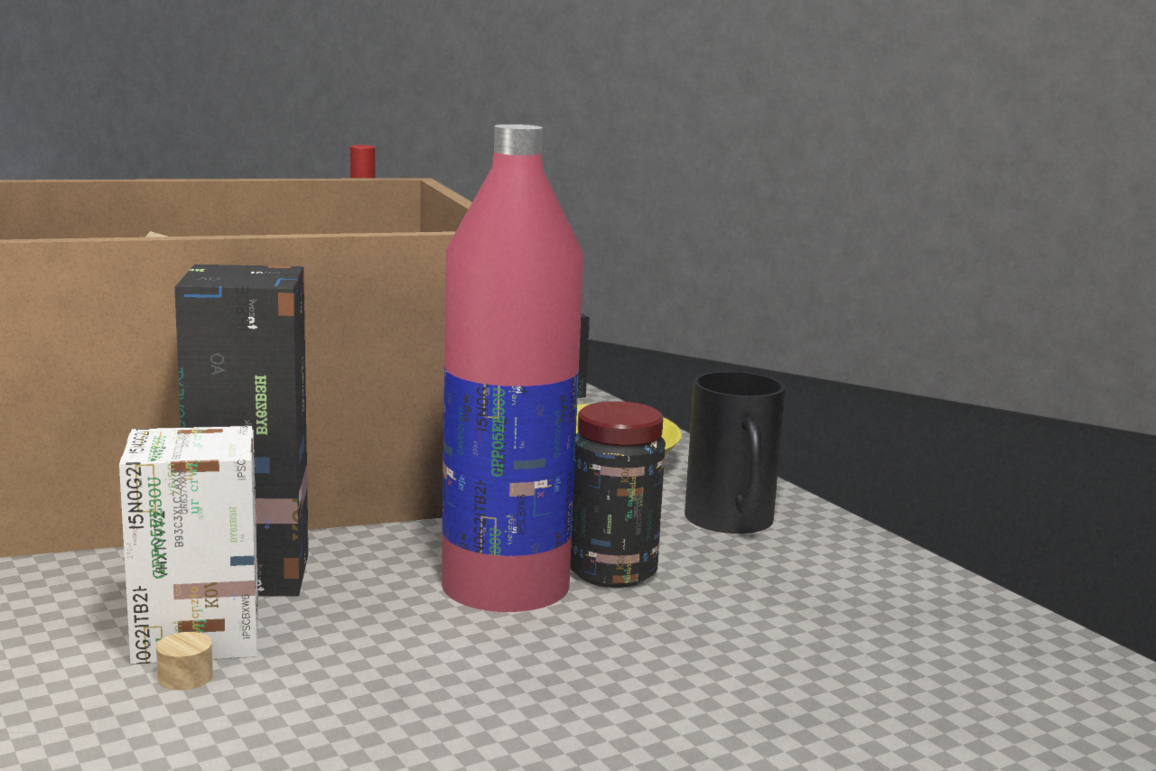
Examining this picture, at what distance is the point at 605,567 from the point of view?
919mm

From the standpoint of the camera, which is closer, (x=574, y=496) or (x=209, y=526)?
(x=209, y=526)

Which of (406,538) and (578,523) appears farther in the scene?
(406,538)

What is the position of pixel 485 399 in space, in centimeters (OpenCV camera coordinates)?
(-5.8, 0.9, 84.7)

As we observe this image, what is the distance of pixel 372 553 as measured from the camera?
3.174ft

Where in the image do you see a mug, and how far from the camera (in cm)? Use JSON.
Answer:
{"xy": [734, 451], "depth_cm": 101.4}

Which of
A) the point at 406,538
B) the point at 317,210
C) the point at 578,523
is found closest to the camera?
the point at 578,523

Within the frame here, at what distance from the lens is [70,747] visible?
0.709 metres

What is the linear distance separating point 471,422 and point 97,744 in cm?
28.8

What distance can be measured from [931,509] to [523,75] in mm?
2071

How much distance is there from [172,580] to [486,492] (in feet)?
0.655

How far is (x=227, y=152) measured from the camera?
197.60 inches

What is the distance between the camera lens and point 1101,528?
118.18 inches

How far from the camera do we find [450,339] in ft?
2.815

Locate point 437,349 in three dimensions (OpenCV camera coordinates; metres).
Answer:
(-0.104, -0.026, 0.997)

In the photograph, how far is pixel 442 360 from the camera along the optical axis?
39.39 inches

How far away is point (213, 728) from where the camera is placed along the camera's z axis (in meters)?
0.733

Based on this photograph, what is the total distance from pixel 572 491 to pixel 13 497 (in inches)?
15.17
